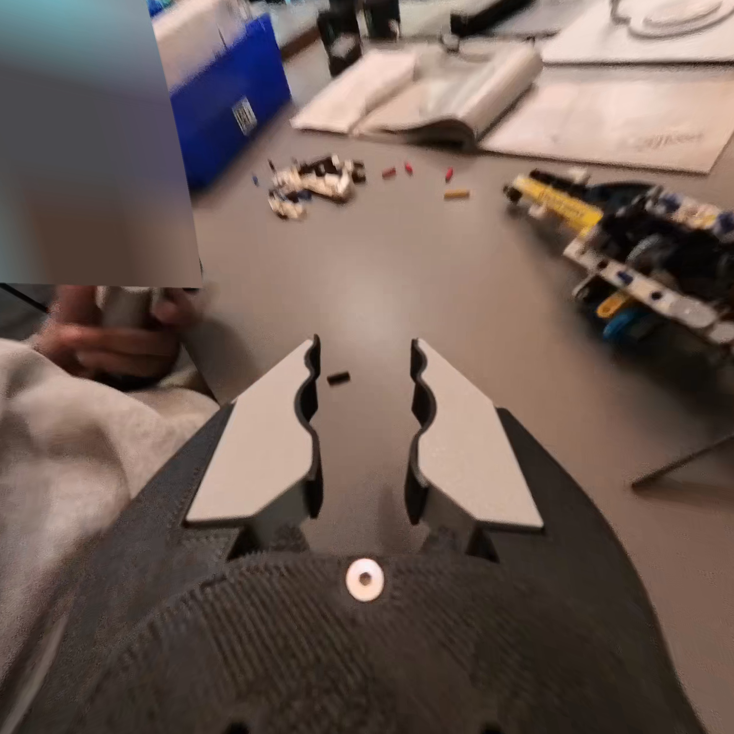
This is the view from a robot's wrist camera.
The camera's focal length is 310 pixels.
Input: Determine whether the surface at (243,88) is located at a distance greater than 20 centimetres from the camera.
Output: Yes
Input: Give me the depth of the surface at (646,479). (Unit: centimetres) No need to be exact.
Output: It's roughly 14 centimetres from the lens.
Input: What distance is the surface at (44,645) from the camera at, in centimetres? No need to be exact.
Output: Depth: 12 centimetres.
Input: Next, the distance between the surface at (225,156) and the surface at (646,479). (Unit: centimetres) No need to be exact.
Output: I get 60 centimetres.
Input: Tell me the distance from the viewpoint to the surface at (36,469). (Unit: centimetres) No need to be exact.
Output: It's roughly 15 centimetres from the lens.
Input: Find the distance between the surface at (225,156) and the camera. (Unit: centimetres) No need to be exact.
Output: It's 47 centimetres away.
